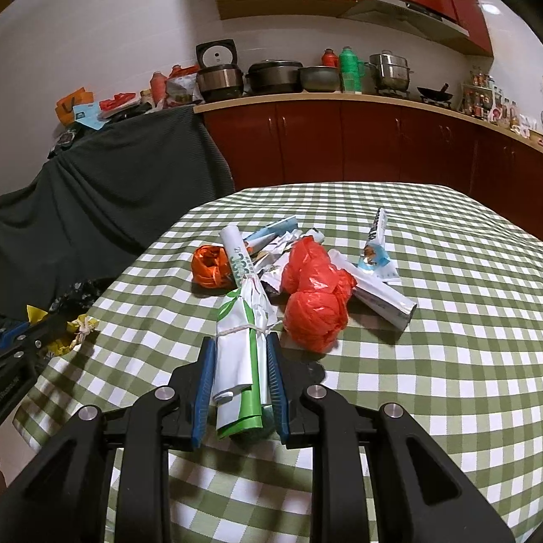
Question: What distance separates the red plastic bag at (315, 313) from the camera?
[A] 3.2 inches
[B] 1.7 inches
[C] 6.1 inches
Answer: C

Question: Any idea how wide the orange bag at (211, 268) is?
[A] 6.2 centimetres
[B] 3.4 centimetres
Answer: B

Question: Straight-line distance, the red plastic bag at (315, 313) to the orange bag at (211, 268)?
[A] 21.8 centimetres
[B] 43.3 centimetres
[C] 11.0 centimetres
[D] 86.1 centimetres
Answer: C

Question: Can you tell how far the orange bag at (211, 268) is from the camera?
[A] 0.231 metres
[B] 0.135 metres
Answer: A

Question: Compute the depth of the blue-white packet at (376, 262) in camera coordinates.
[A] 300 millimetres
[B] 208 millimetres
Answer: B

